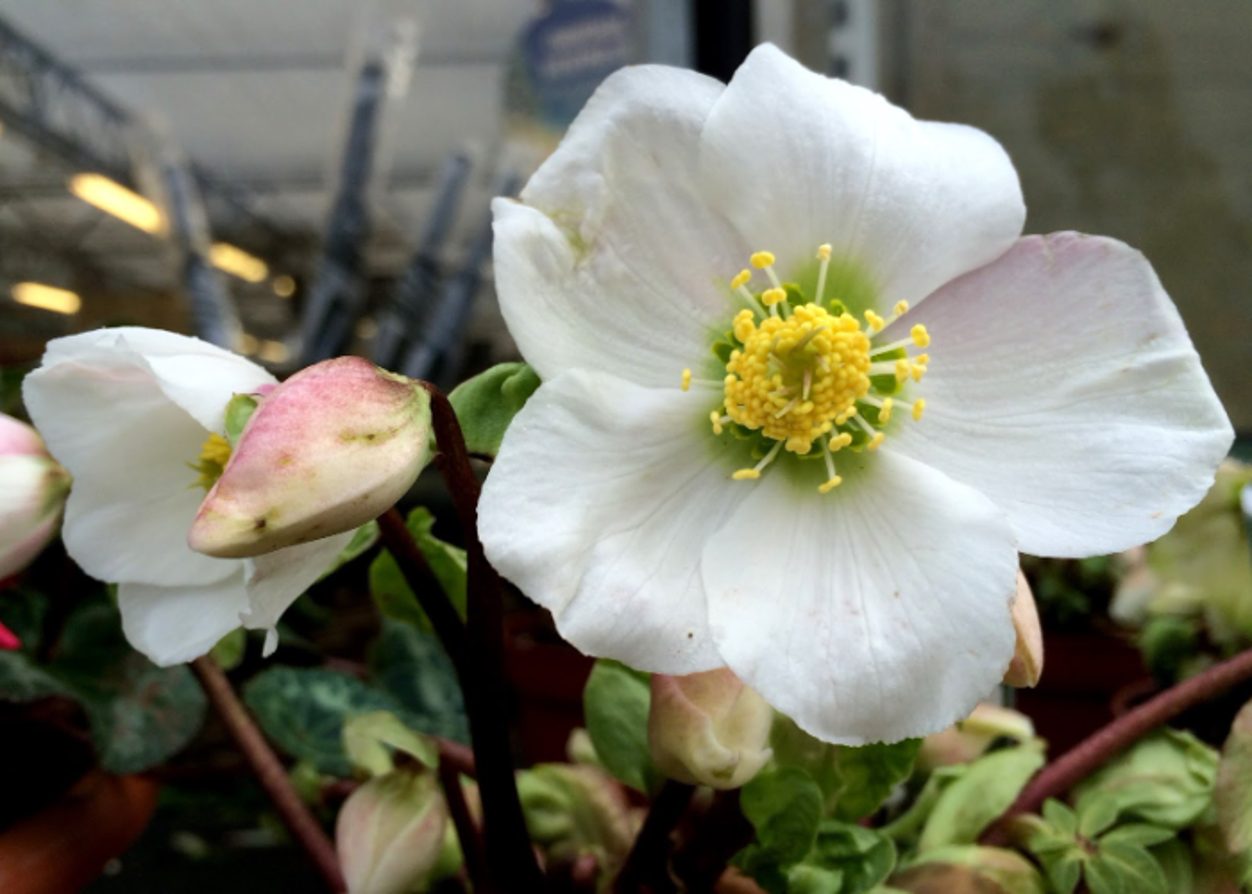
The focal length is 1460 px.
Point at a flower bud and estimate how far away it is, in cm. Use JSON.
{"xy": [317, 460], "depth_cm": 13.5}
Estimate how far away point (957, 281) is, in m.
0.165
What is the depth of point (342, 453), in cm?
13.7
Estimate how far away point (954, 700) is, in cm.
14.4
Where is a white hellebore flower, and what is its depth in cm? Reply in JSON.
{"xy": [818, 396], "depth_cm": 16.7}
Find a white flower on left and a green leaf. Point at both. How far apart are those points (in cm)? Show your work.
White flower on left: pixel (156, 485), depth ≈ 17.9 cm
Green leaf: pixel (126, 692), depth ≈ 22.6 cm
Offset across the image ≈ 3.9 cm
Depth offset = 22.6 − 17.9 = 4.7 cm
Straight-line distance = √(offset across the image² + depth offset²) = √(3.9² + 4.7²) = 6.1 cm
